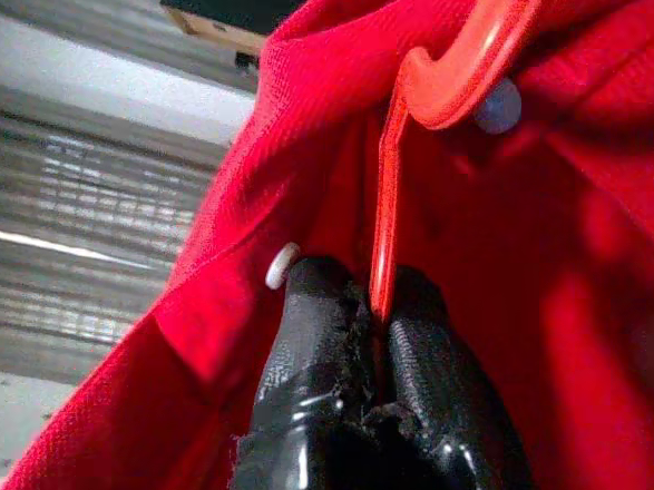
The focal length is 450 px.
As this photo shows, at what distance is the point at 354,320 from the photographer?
0.069 m

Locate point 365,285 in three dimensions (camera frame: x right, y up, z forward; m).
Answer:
(0.007, -0.007, 0.080)

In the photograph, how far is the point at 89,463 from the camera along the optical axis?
0.307 feet

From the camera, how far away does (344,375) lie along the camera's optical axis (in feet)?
0.199

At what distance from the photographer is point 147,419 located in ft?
0.334

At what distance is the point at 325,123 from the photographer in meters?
0.081

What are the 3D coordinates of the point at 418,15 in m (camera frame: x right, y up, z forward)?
(0.015, 0.037, 0.072)

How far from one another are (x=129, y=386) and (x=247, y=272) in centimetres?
3.8

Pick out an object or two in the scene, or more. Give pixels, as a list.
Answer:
- orange-red plastic hanger [459, 79]

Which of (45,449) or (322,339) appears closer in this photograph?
(322,339)

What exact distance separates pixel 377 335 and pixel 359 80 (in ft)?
0.141

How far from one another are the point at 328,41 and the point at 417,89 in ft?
0.078

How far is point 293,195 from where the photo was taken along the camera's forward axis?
0.296 ft

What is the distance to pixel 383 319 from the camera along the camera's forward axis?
0.072m

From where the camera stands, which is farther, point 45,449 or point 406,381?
point 45,449

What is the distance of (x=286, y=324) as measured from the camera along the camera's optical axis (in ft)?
0.236
